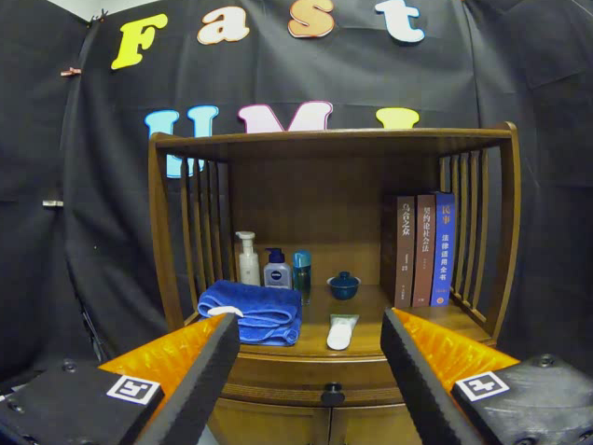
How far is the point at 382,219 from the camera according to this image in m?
0.71

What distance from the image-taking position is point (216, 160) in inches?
26.66

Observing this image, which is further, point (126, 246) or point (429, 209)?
point (126, 246)

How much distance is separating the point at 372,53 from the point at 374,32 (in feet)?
0.49

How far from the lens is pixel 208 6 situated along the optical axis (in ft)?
3.57

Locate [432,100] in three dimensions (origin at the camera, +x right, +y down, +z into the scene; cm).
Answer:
(54.1, -54.7, 103.8)

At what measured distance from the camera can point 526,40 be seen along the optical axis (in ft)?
2.27

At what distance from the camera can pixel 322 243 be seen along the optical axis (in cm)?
77.4

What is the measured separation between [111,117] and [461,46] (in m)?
1.64

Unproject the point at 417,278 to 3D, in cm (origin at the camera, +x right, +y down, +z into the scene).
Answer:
(24.6, 13.7, 58.9)

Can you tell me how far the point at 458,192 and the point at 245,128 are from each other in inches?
32.39

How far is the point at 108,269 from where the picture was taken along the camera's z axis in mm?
1189

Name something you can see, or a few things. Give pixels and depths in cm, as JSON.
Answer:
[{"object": "small blue lidded bowl", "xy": [345, 285], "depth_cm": 66.0}, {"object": "wooden cabinet", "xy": [330, 394], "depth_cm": 42.4}, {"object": "white tube", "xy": [340, 332], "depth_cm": 49.4}, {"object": "folded blue towel", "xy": [256, 311], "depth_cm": 50.7}]

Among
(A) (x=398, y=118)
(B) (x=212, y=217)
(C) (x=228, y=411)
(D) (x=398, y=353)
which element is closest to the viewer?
(D) (x=398, y=353)

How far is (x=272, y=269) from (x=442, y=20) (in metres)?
1.47

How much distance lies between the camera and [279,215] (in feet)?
2.55

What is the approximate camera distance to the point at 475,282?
498mm

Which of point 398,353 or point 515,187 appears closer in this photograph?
point 398,353
